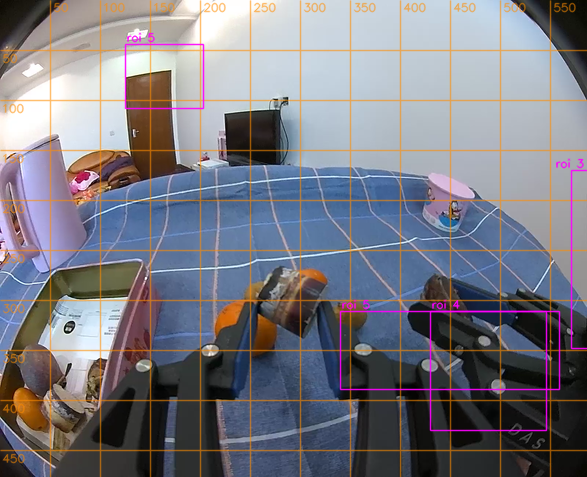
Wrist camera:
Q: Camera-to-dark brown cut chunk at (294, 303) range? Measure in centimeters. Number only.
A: 10.9
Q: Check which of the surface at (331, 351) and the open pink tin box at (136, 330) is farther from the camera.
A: open pink tin box at (136, 330)
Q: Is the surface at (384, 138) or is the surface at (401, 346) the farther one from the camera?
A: surface at (384, 138)
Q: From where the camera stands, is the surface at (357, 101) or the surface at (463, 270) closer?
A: surface at (463, 270)
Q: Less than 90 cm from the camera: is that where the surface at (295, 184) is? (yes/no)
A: yes
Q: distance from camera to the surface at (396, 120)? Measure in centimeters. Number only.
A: 91.5
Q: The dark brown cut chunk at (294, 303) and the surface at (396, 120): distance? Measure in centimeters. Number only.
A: 120.4
